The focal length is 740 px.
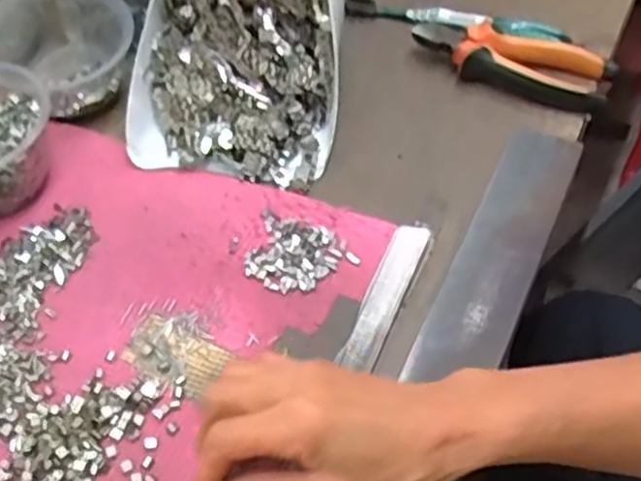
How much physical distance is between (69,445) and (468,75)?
394mm

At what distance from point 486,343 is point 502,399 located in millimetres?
96

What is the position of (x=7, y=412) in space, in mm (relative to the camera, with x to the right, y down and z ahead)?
(-179, 98, 406)

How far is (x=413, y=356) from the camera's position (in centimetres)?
43.0

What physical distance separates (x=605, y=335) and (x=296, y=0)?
1.230ft

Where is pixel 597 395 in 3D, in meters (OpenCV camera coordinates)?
(0.127, 0.071, 0.341)

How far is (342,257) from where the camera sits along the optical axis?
1.529ft

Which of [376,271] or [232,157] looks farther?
[232,157]

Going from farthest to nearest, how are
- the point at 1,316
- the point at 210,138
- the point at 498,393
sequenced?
the point at 210,138 → the point at 1,316 → the point at 498,393

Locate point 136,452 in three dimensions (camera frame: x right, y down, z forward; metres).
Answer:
(-0.100, 0.115, 0.390)

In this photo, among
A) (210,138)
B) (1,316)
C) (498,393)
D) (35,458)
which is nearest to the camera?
(498,393)

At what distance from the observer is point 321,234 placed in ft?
1.568

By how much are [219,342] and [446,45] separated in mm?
307

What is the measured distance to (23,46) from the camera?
62.5cm

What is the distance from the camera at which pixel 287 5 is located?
59.7cm

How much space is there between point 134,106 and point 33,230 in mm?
123

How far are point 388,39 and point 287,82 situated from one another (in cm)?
13.2

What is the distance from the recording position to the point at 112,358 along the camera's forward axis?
1.410 feet

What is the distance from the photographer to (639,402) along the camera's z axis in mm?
338

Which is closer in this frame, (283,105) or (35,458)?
(35,458)

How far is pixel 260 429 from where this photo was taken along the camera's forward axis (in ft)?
1.050

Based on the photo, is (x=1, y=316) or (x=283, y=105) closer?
(x=1, y=316)

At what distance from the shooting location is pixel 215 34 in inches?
21.45
